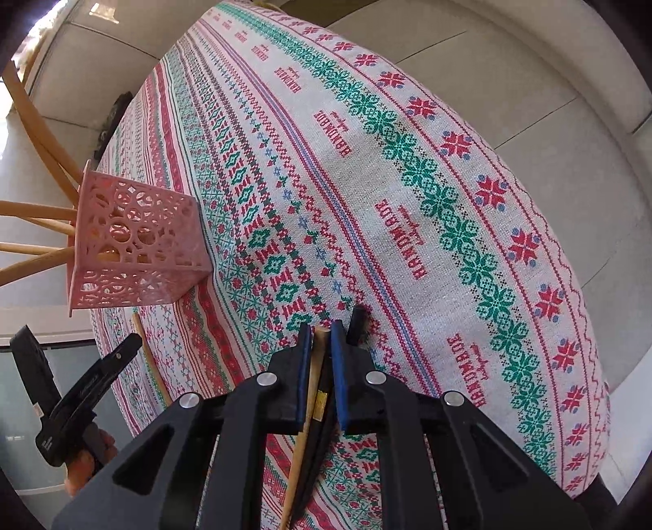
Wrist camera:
### In this photo, does the black chopstick lie less than 30 cm from the point the shot was taken from? Yes or no? If something is missing from the image, reply "none".
yes

### Depth reading at the spot at (212, 288) in centimeters? Roughly is fine.
I'd estimate 17 cm.

### Tell me the distance from the viewpoint to the spot at (147, 118). Answer in centimeters. Roughly is fine.
I'd estimate 26 cm.

